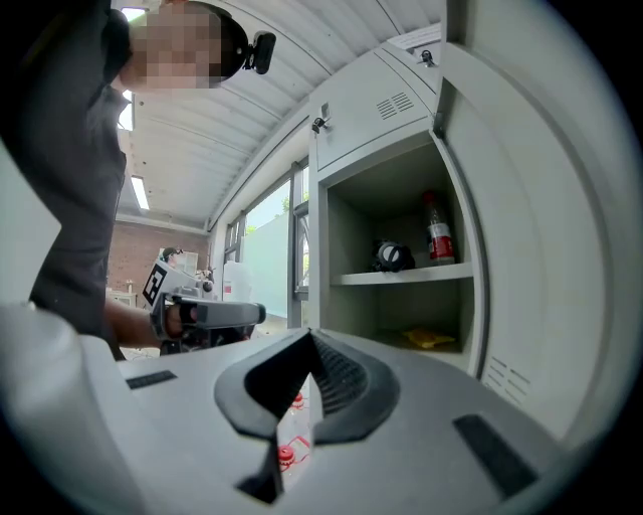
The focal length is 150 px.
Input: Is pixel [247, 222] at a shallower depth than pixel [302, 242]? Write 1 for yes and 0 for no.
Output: 0
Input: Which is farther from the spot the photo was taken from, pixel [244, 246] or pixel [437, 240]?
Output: Pixel [244, 246]
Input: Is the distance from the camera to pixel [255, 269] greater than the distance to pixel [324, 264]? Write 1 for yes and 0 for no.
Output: 1
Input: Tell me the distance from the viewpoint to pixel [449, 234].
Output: 0.32m
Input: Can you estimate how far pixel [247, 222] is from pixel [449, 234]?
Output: 3.22m
